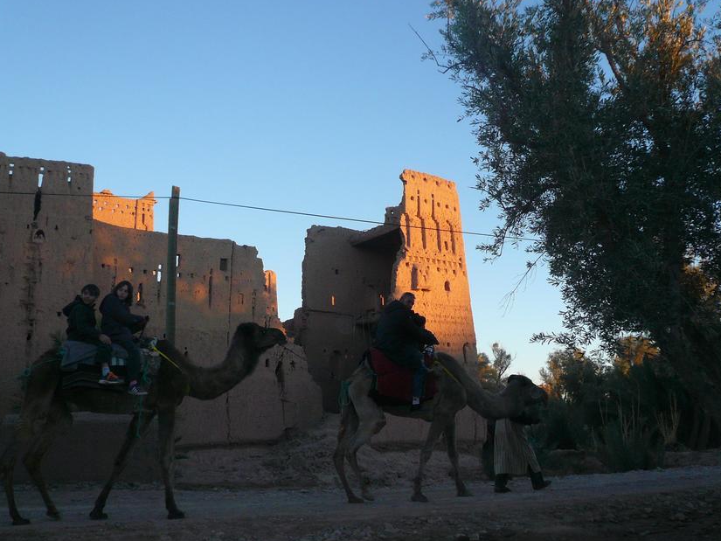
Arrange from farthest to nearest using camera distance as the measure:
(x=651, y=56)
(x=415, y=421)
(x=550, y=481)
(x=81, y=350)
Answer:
1. (x=415, y=421)
2. (x=550, y=481)
3. (x=651, y=56)
4. (x=81, y=350)

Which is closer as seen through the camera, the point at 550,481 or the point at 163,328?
the point at 550,481

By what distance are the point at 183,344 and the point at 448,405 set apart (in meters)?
11.1

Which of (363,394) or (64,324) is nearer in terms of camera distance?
(363,394)

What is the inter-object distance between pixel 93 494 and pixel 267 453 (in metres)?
8.19

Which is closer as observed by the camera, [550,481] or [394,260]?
[550,481]

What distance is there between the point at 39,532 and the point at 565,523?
18.1 ft

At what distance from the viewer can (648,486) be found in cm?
1188

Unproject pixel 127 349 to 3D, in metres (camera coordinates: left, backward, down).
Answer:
(2.51, -8.66, 0.85)

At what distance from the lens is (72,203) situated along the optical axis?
19.6 meters

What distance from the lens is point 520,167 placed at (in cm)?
1018

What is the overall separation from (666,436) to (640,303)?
1460 centimetres

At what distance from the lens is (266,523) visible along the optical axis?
7795mm

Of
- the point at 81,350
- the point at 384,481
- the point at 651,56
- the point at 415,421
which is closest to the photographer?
the point at 81,350

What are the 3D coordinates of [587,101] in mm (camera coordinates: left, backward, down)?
(-2704, -9619, -2006)

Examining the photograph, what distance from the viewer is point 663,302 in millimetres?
8709

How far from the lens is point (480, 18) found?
10.4 meters

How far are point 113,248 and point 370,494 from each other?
11.8 metres

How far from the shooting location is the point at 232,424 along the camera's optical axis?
2068 cm

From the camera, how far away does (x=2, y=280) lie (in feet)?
61.2

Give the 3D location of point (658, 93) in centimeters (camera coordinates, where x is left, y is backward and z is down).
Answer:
(-367, -996, -219)

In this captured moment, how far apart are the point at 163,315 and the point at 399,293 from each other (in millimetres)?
6356

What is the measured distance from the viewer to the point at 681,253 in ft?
31.1
